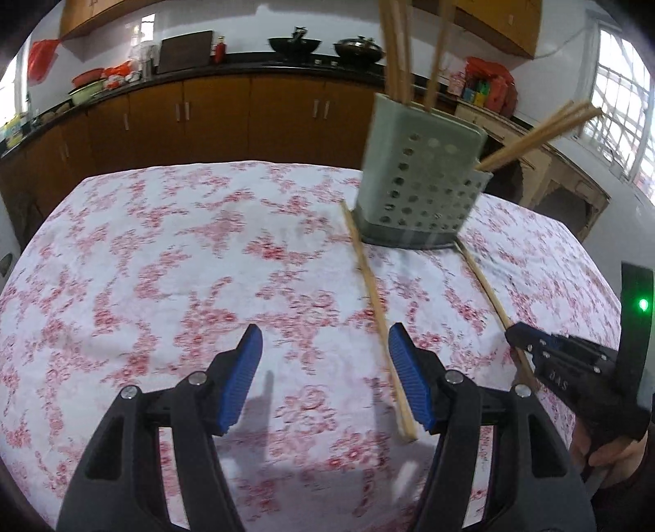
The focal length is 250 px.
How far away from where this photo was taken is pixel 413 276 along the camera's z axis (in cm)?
23.6

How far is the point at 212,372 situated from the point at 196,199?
10.06 inches

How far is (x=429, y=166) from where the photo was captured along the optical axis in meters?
0.20

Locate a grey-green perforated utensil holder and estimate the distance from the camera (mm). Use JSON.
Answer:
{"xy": [418, 184], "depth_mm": 212}

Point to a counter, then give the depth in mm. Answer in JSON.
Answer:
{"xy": [205, 102], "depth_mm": 1010}

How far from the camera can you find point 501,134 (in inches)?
32.19

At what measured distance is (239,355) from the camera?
0.09 meters

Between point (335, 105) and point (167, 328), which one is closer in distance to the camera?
point (167, 328)

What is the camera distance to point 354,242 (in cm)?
25.5

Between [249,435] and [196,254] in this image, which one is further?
[196,254]

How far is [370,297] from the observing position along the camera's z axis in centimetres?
20.9

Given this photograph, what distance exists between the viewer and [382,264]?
241mm

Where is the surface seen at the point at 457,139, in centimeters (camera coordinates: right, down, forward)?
(11.2, -11.0, 17.4)

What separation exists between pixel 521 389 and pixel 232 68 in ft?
4.85

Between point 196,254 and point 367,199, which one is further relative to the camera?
point 367,199

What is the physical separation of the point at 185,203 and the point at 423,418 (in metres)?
0.31

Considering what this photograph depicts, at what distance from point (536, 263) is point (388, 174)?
312mm

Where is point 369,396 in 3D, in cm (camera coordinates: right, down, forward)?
(2.8, 8.6, 15.1)

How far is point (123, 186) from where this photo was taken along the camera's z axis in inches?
11.05
